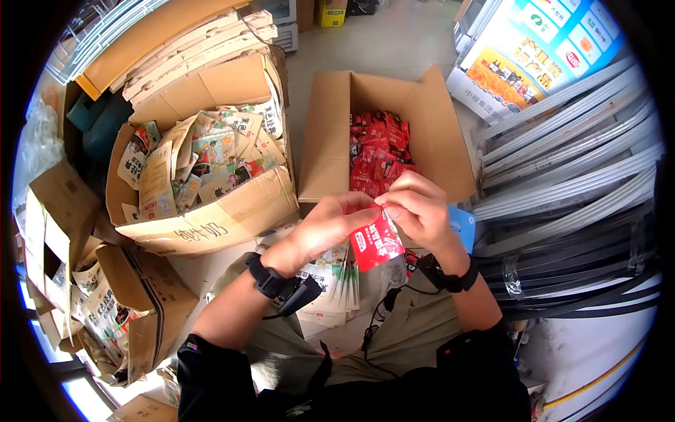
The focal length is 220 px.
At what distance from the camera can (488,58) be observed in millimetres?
732

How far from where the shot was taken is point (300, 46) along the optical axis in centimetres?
131.4

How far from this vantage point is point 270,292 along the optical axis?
25.5cm

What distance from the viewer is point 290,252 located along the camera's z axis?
0.853 feet

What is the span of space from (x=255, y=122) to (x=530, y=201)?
3.795 feet

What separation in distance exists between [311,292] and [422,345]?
0.281 m

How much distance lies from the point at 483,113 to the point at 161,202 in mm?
1672

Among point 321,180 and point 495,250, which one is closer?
point 321,180

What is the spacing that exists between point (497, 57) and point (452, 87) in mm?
385

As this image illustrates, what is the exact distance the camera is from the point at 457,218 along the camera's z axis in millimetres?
773

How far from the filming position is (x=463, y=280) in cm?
27.1

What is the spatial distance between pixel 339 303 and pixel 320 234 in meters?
0.586

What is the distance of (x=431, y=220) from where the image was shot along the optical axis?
0.778 feet

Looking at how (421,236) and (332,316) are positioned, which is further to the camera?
(332,316)

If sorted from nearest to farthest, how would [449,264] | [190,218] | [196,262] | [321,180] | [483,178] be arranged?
[449,264], [190,218], [321,180], [196,262], [483,178]

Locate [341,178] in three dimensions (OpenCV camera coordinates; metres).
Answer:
(0.001, -0.085, 0.601)

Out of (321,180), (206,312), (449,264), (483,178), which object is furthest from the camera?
(483,178)

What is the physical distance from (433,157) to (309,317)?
726 mm

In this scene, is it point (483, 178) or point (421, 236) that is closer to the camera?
point (421, 236)

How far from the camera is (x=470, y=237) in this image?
76.9cm

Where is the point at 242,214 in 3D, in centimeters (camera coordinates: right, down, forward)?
(-24.1, 1.2, 48.5)

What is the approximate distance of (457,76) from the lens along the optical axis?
95.3 cm

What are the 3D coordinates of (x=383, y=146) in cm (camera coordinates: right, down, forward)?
(15.5, -23.4, 77.5)
